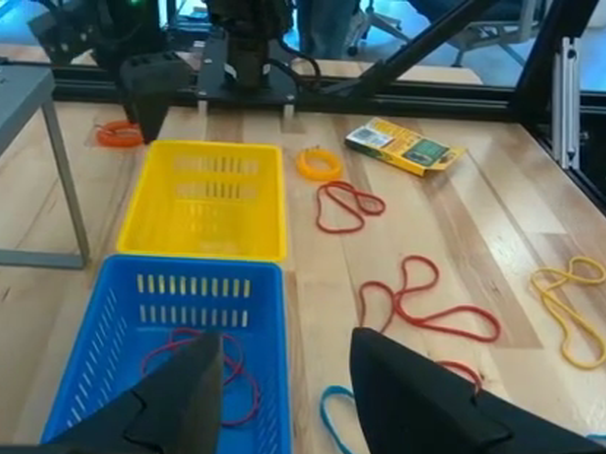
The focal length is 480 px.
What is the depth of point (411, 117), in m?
0.605
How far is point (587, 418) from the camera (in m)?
0.301
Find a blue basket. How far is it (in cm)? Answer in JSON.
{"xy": [156, 294], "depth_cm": 31.8}
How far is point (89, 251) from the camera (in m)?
0.381
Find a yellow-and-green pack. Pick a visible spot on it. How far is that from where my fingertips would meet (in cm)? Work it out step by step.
Where the fingertips would meet: pixel (293, 350), depth: about 11.0 cm
Yellow-and-green pack: pixel (381, 139), depth: about 53.6 cm
Forward = object depth - fingertip depth = 53.6 - 11.0 = 42.6 cm
Right of the fingertips: about 14.0 cm
Down from the fingertips: about -16.4 cm
Distance = sqrt(forward^2 + right^2 + down^2) = sqrt(42.6^2 + 14.0^2 + (-16.4)^2) = 47.7 cm
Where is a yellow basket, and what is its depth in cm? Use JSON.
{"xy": [206, 212], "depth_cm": 43.8}
